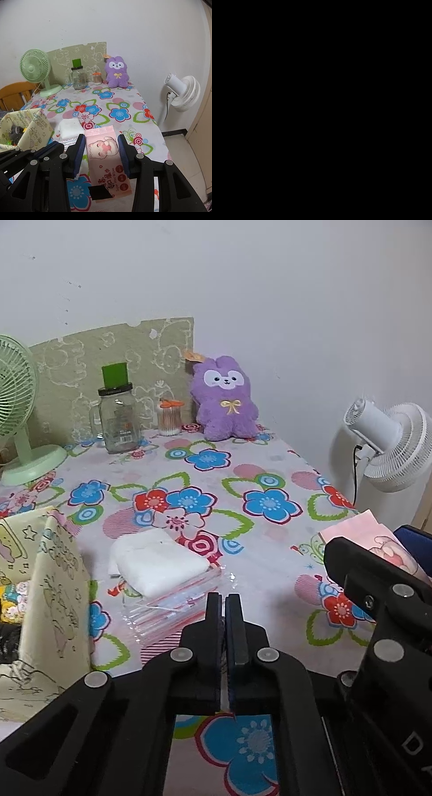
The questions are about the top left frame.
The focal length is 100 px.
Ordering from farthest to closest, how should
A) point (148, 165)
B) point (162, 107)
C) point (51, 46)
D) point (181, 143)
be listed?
point (181, 143) > point (162, 107) > point (51, 46) > point (148, 165)

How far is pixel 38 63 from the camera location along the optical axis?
0.42 metres

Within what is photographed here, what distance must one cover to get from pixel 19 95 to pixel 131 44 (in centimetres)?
107.3

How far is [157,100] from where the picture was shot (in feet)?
2.61

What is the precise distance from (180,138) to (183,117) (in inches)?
12.77

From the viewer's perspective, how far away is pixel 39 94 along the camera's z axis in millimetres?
609

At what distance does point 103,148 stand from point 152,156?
0.18 metres

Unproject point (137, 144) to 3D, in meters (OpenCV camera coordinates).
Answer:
(0.086, 0.104, 0.250)

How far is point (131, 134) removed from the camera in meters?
0.28

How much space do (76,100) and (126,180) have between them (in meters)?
0.44

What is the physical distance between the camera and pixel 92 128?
0.32 meters

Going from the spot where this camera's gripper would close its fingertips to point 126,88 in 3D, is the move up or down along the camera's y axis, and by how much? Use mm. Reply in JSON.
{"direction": "up", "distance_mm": 149}

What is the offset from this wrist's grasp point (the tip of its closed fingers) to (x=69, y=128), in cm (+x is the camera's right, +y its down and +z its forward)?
(-10.2, 2.1, 15.2)

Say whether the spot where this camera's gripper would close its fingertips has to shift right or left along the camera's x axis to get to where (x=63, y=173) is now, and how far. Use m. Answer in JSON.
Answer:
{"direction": "left", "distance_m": 0.025}

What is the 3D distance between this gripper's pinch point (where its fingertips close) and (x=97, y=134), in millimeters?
10

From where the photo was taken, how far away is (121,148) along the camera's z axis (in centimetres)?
9.7

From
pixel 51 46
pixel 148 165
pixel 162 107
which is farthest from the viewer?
pixel 162 107

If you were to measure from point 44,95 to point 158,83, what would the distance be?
2.763 ft

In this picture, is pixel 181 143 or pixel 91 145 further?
pixel 181 143

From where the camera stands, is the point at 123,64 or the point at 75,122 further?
the point at 123,64

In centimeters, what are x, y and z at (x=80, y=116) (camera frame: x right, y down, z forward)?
(-9.5, 3.8, 37.3)

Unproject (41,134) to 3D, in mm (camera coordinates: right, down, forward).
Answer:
(-179, 77, 229)

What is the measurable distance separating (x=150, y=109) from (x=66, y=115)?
73.1 cm

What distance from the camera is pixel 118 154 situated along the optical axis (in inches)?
3.98

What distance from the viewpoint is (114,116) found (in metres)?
0.36

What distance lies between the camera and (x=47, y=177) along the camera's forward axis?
56mm

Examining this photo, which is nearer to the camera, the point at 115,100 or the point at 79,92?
the point at 115,100
